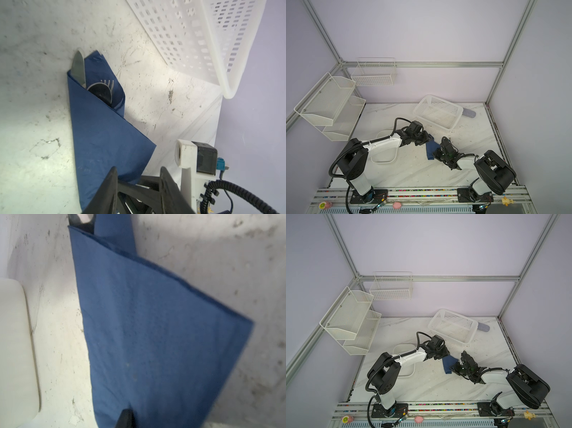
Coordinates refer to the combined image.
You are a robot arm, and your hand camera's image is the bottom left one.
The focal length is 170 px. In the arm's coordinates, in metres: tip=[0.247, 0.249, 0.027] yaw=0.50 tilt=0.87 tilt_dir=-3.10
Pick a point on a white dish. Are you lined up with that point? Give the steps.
White dish: pixel (4, 343)
Where the gripper would land if lowered vertically: (154, 407)
Gap right in the image ≈ -0.247 m
Gap up in the image ≈ 0.000 m
Image right, in the arm's axes = (cos(yaw), sin(yaw)) = (cos(0.50), sin(0.50)) = (0.878, 0.479)
Image up, in the arm's axes = (-sin(yaw), cos(yaw)) = (-0.479, 0.878)
Move = gap right * image right + gap up * image up = -0.247 * (0.878, 0.479) + 0.000 * (-0.479, 0.878) = (-0.217, -0.118) m
New position = tip + move = (0.247, 0.249) + (-0.217, -0.118) = (0.030, 0.131) m
Distance to move = sqrt((-0.217)^2 + (-0.118)^2) = 0.247 m
Lined up (within 0.02 m)? 0.247 >= 0.02, so no
